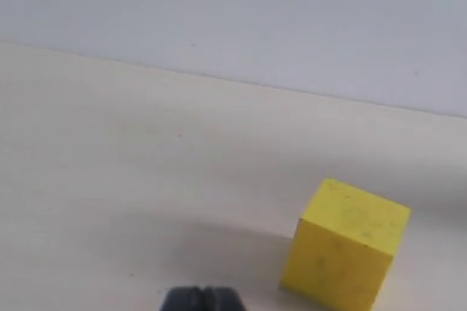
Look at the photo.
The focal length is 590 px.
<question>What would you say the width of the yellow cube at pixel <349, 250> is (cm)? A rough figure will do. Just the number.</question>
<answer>6</answer>
